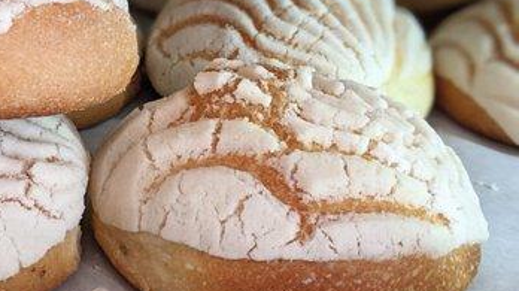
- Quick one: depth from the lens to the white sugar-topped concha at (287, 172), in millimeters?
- roughly 486 millimeters
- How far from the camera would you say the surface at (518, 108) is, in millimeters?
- roughly 618 millimeters
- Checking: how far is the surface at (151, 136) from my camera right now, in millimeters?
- roughly 514 millimeters
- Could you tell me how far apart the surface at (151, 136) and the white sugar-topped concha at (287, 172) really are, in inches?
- roughly 2.0 inches
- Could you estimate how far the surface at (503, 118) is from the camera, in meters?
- roughly 0.620 meters
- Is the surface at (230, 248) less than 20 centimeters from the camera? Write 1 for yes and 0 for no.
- 0
